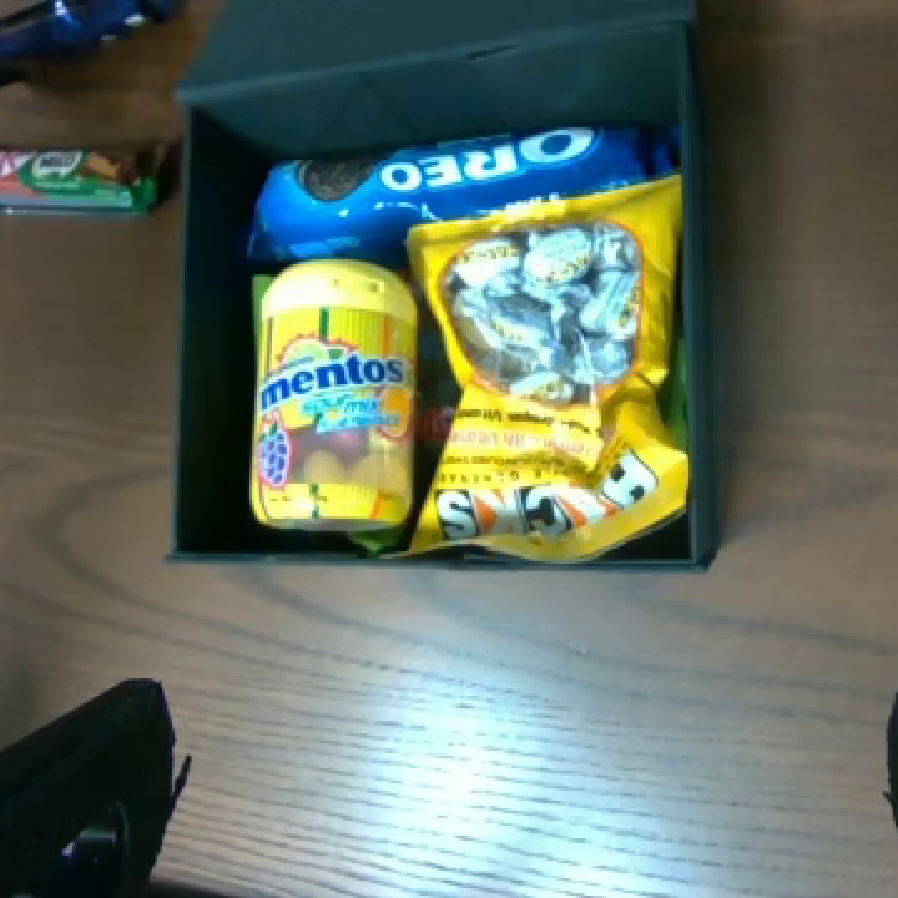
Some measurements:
1. If a finger tracing straight across the picture must touch the blue Oreo packet at (340, 208) before the yellow snack packet at (545, 278), does it start from the left or right?
Left.
2. Wedging a spacer between the blue Oreo packet at (340, 208) and the yellow snack packet at (545, 278), should it be placed just left or right of the yellow snack packet at (545, 278) in the image?
Left.
